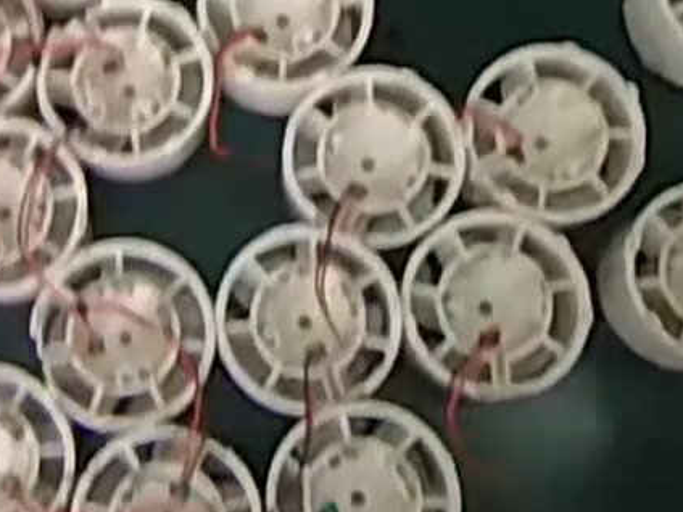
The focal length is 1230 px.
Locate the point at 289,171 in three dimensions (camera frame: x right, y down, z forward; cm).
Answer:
(-1.5, -2.5, 36.3)

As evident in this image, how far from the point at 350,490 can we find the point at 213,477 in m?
0.042

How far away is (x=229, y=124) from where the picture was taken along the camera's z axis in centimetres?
40.9

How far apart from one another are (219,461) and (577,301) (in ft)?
0.367

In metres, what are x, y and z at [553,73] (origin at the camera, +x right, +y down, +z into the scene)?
(0.063, -0.055, 0.380)

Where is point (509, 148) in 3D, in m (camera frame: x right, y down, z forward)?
(0.049, -0.032, 0.374)

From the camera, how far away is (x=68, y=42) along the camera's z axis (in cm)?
36.4

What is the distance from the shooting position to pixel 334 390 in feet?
1.175

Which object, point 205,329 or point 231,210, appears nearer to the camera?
point 205,329

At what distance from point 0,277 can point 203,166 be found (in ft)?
0.275

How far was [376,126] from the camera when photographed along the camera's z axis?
14.91 inches

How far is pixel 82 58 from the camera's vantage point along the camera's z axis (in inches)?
14.36

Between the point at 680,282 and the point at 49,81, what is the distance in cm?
19.6

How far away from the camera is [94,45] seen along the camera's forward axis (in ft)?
1.204

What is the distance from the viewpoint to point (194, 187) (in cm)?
40.3

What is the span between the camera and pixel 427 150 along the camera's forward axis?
37.0cm

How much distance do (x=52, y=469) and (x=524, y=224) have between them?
0.498ft

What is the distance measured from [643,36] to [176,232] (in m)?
0.162

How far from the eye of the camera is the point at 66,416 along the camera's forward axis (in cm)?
34.4
